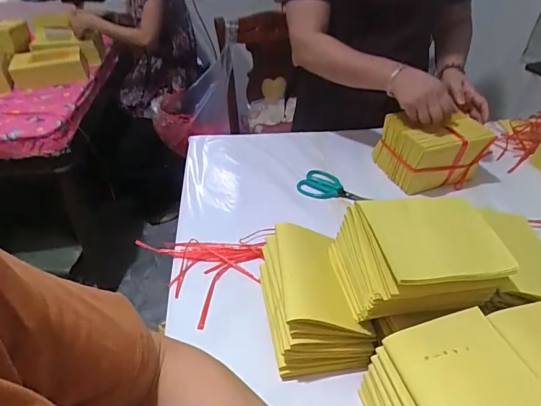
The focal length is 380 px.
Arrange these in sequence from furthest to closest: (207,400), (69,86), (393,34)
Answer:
(69,86) > (393,34) > (207,400)

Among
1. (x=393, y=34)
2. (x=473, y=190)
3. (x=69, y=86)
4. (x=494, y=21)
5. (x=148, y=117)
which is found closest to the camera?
(x=473, y=190)

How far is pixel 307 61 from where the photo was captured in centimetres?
102.9

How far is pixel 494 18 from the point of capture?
1.077 meters

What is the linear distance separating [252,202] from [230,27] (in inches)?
30.26

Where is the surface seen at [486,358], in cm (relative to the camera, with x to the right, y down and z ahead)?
(21.6, 15.6, 38.5)

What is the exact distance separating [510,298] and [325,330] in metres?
0.230

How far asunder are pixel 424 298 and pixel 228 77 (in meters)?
1.417

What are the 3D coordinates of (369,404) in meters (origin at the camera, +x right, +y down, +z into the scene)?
(0.117, 0.238, 0.454)

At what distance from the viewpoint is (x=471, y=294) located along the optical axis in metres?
0.446

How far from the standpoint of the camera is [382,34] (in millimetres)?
955

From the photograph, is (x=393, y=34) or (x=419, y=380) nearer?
(x=419, y=380)

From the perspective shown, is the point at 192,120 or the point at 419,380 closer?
the point at 419,380

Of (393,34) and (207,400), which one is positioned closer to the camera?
(207,400)

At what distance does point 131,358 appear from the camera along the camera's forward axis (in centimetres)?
26.0

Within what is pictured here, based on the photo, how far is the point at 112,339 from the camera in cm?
25.1

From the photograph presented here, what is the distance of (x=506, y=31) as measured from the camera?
44.34 inches

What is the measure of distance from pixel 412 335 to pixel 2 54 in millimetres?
1604

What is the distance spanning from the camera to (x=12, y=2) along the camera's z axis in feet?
5.835

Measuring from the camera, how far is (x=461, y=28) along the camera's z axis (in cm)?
105.8

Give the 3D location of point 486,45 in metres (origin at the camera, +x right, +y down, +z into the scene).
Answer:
(0.646, -0.472, 1.150)

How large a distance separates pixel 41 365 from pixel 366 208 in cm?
36.4

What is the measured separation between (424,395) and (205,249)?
40.0 centimetres
